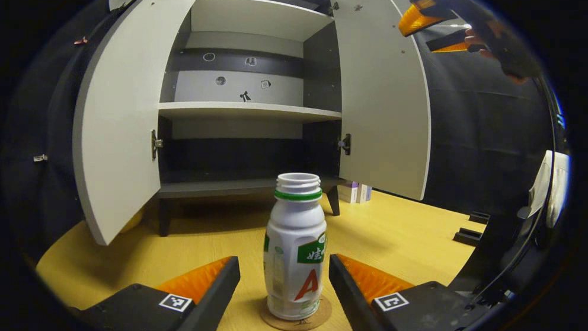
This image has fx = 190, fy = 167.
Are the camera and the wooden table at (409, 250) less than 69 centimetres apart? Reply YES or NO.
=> YES
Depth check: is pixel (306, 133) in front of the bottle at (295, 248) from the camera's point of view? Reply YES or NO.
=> NO
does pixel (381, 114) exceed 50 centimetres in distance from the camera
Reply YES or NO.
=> NO
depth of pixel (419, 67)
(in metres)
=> 0.270 metres
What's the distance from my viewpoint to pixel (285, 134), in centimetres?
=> 71.9 centimetres
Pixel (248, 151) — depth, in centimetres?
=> 66.5 centimetres
